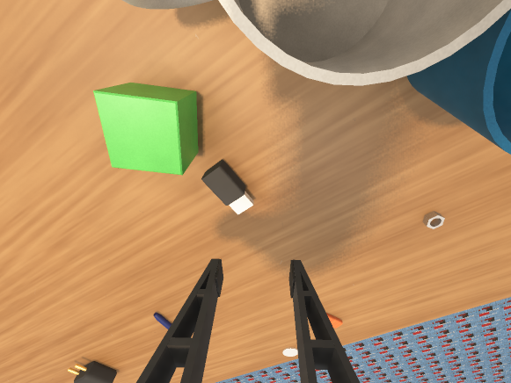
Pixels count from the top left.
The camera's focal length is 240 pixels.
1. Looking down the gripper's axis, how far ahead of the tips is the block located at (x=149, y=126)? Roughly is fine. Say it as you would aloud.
Twenty-eight millimetres.
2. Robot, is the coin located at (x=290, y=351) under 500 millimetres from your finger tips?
Yes.
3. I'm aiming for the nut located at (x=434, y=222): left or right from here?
Right.
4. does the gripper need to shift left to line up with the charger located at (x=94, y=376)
Yes.
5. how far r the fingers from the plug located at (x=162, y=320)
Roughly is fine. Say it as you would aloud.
Two hundred two millimetres.
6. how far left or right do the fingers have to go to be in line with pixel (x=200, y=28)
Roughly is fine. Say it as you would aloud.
Thirty-two millimetres left.
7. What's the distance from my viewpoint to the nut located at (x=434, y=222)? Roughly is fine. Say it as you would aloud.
Two hundred eight millimetres.
